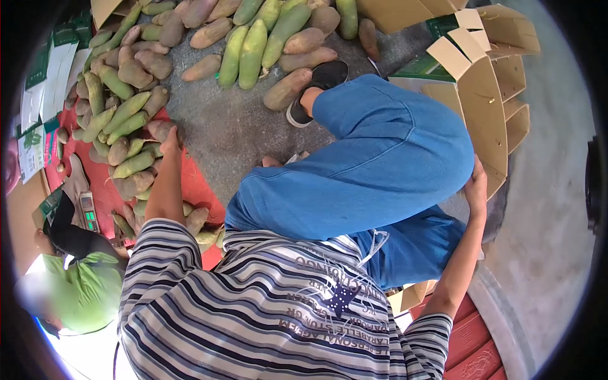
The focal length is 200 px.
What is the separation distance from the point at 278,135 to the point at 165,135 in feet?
1.20

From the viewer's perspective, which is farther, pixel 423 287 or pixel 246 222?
pixel 423 287

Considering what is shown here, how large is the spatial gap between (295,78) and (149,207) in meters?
0.45

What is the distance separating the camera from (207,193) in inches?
26.80

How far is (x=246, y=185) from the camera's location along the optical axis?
347 millimetres

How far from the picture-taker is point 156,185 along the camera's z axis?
0.31m

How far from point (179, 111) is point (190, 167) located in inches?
8.27

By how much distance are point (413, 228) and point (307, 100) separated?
1.316ft

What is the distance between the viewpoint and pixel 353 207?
22.1 cm

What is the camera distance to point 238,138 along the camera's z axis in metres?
0.59

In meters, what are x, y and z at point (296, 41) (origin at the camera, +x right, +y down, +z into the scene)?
(-0.016, -0.338, 0.364)

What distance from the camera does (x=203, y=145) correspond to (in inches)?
23.15

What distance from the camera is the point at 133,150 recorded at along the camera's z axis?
1.503ft

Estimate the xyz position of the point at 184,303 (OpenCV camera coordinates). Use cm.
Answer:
(-10.7, 10.5, 12.8)

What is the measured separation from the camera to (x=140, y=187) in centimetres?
49.3

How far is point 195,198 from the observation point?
684 millimetres

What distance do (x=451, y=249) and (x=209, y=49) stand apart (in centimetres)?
84.8

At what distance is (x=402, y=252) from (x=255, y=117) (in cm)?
55.2

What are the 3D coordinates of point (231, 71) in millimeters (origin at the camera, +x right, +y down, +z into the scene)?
(-198, -317, 445)
